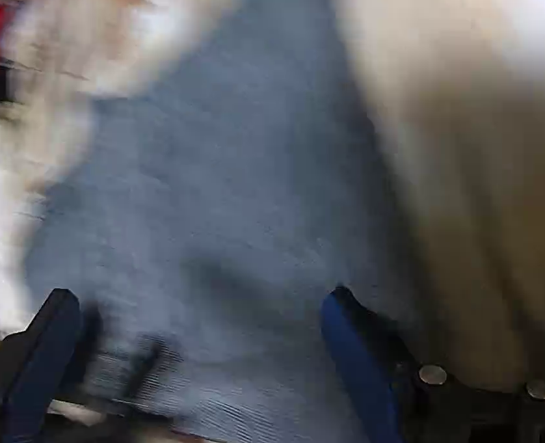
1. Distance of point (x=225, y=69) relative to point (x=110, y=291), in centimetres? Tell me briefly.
A straight line from point (x=110, y=291) to point (x=225, y=69) would be 15.6 cm long.
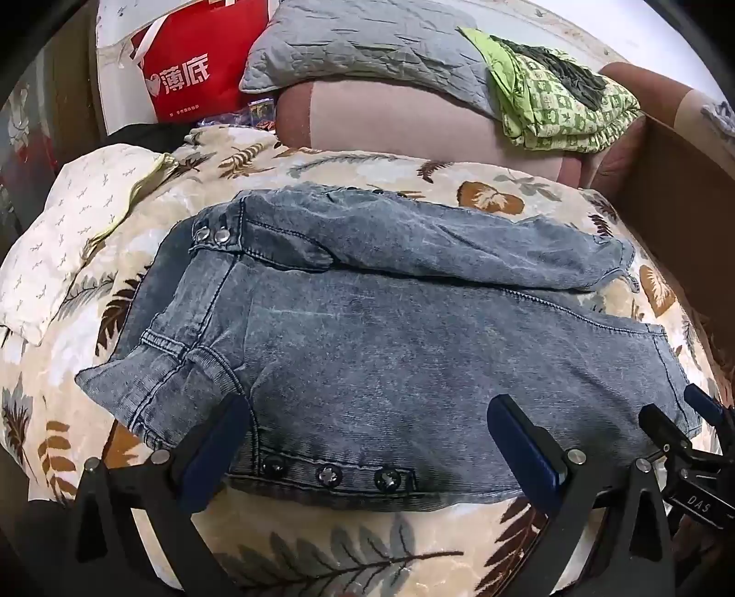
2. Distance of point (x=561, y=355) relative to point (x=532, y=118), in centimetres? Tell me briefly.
A straight line from point (x=532, y=118) to point (x=561, y=355) would be 52.5 cm long.
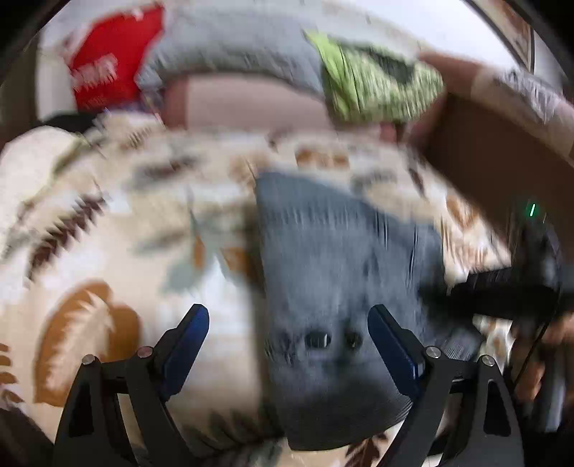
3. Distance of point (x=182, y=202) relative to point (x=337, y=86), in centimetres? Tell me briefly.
A straight line from point (x=337, y=86) to point (x=182, y=202) would be 54.3 cm long.
